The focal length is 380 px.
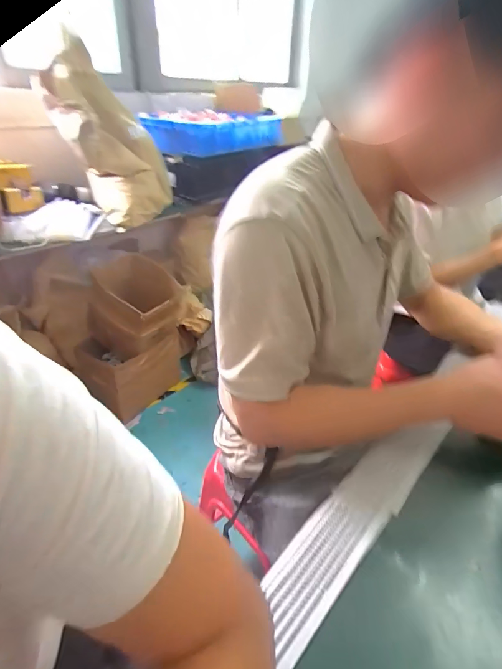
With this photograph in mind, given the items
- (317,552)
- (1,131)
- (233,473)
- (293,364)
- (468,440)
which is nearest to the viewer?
(317,552)

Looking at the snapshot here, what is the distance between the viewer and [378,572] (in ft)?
1.455

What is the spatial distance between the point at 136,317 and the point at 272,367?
1068mm

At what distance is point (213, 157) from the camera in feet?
5.213

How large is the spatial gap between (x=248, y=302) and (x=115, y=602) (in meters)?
0.311

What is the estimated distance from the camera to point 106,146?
1.316m

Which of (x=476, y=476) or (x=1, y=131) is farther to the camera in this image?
(x=1, y=131)

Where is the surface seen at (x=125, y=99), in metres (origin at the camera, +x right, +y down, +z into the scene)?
(-0.524, -0.979, 1.591)

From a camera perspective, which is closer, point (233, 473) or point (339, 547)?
point (339, 547)

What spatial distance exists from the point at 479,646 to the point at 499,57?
56.7 centimetres

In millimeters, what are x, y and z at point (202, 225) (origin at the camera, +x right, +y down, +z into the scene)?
(-249, -557, 1942)

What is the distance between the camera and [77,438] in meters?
0.181

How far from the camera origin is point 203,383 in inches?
67.87

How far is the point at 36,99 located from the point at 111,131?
0.255 metres

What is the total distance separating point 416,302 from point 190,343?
1.267m

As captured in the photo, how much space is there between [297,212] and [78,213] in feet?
4.395

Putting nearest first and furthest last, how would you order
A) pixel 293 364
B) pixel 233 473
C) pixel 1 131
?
pixel 293 364
pixel 233 473
pixel 1 131

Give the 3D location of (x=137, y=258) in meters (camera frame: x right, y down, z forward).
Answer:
(-0.470, -0.317, 1.584)

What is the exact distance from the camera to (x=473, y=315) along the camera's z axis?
1.988 ft

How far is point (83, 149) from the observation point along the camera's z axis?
1306 mm

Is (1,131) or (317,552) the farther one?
(1,131)

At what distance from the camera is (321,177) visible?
17.72 inches

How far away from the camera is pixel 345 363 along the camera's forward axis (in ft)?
1.702
